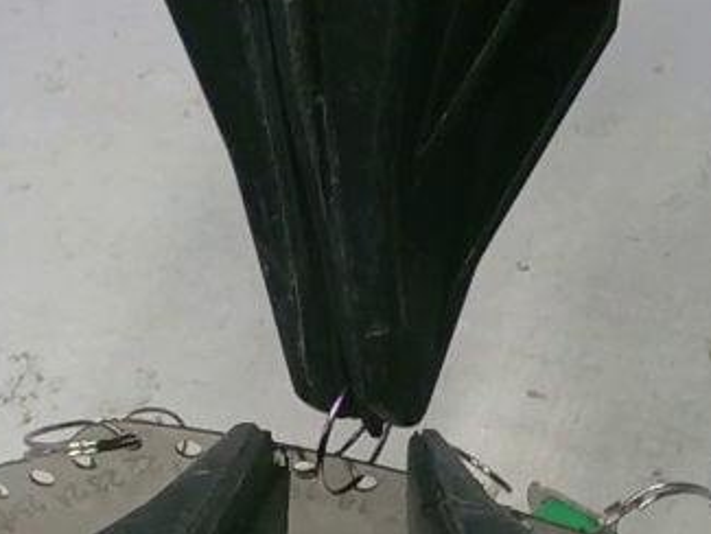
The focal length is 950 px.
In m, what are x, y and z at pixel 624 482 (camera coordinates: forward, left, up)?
(0.306, -0.089, -0.071)

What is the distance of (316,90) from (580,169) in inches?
12.03

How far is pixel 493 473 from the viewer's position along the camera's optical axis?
0.315 meters

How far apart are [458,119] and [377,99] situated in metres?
0.019

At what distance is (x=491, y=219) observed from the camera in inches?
5.71

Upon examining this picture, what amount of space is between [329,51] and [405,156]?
0.055ft

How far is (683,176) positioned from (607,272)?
0.064m

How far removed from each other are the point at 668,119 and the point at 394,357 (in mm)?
331

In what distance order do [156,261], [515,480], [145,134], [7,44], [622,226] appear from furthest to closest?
[7,44] → [145,134] → [156,261] → [622,226] → [515,480]

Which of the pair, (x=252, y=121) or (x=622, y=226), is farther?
(x=622, y=226)

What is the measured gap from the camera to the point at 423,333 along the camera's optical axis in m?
0.133

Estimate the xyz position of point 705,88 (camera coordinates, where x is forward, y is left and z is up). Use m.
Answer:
(0.434, -0.160, 0.081)

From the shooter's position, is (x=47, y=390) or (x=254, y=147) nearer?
(x=254, y=147)

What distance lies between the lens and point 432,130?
13.0cm

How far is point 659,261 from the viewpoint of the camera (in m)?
0.368

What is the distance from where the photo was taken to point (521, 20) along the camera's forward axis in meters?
0.140

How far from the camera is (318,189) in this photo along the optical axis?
12.8 centimetres

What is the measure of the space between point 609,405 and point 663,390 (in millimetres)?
20

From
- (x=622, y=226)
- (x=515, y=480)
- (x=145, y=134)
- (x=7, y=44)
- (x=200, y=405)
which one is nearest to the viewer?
(x=515, y=480)

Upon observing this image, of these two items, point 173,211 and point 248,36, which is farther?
point 173,211

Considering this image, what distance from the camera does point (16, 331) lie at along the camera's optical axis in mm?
402

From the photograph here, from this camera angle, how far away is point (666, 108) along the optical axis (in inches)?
16.90

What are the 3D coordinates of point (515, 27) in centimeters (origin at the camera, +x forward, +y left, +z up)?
(13.9, -2.3, 3.4)
